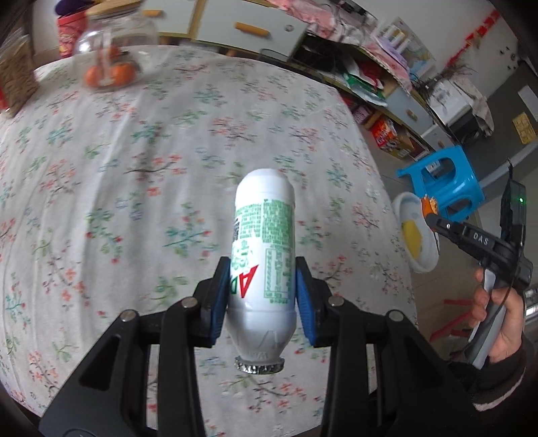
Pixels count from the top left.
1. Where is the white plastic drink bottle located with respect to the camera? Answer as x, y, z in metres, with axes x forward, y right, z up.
(0.084, 0.000, -0.049)
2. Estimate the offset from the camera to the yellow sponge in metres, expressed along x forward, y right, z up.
(0.353, 0.320, -0.049)
